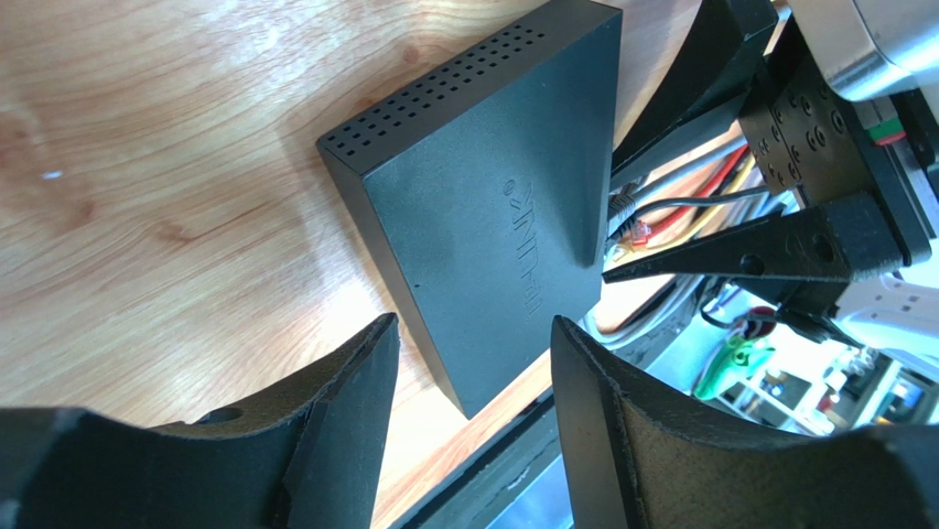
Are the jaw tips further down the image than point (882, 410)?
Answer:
no
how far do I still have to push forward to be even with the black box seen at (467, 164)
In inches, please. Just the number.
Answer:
1.1
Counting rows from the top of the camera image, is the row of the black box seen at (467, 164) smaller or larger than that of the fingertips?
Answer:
smaller
